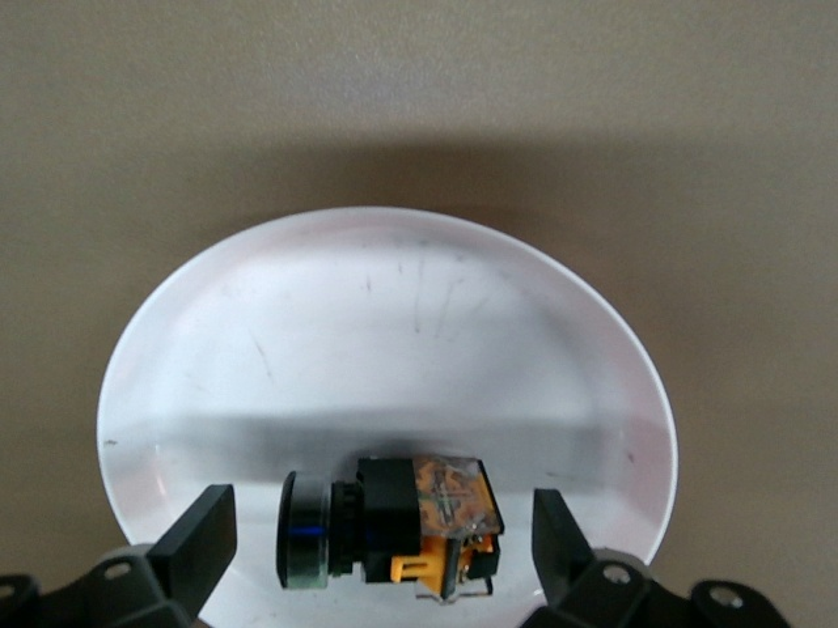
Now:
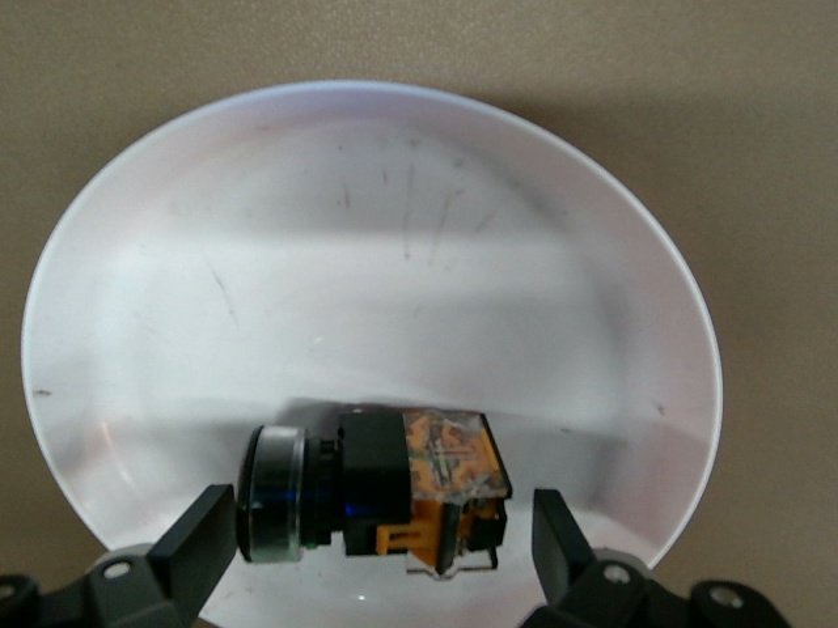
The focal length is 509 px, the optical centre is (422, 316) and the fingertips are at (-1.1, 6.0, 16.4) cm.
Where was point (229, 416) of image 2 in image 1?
[264, 460]
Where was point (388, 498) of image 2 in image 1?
[401, 534]
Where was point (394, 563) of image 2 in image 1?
[406, 589]
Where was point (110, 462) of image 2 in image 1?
[159, 495]
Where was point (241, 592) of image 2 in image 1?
[266, 616]
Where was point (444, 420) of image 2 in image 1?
[447, 466]
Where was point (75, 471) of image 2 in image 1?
[129, 503]
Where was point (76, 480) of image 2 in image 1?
[129, 511]
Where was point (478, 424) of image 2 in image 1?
[476, 469]
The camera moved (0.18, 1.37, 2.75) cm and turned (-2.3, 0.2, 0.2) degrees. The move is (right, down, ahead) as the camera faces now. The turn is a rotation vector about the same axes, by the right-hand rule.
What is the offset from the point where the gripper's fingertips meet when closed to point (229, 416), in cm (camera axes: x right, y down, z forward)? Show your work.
Match in image 1: (264, 460)
Lens distortion: small
Without the rotation = (264, 460) rotated by (2.3, -0.2, -0.2) degrees = (264, 439)
Parallax in x = 264 - 229 = 35 px
Pixels from centre = 264 - 422 = -158 px
Depth = (focal length * move right - pixels from centre * move ahead) / parallax = (509 * 0.18 - (-158) * 2.75) / 35 = (91.62 - (-434.5)) / 35 = 526.12 / 35 = 15.0 cm
Right of the camera = (x - centre x) * depth / focal length = (229 - 422) * 15.0 / 509 = -5.7 cm
Down from the camera = (y - centre y) * depth / focal length = (416 - 316) * 15.0 / 509 = 2.9 cm
Offset = (right, down, depth) - fingertips = (-5.7, 2.9, 15.0) - (-1.1, 6.0, 16.4) = (-4.6, -3.1, -1.4) cm
Is that point where the fingertips would close? no
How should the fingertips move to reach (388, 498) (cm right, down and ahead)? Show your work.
Match in image 1: (401, 534)
Lens distortion: small
Without the rotation = (401, 534) rotated by (2.3, -0.2, -0.2) degrees = (400, 510)
Parallax in x = 400 - 388 = 12 px
Pixels from centre = 400 - 422 = -22 px
Depth = (focal length * move right - pixels from centre * move ahead) / parallax = (509 * 0.18 - (-22) * 2.75) / 12 = (91.62 - (-60.5)) / 12 = 152.12 / 12 = 12.7 cm
Right of the camera = (x - centre x) * depth / focal length = (388 - 422) * 12.7 / 509 = -0.8 cm
Down from the camera = (y - centre y) * depth / focal length = (498 - 316) * 12.7 / 509 = 4.5 cm
Offset = (right, down, depth) - fingertips = (-0.8, 4.5, 12.7) - (-1.1, 6.0, 16.4) = (0.3, -1.5, -3.7) cm
Is that point where the fingertips would close? maybe
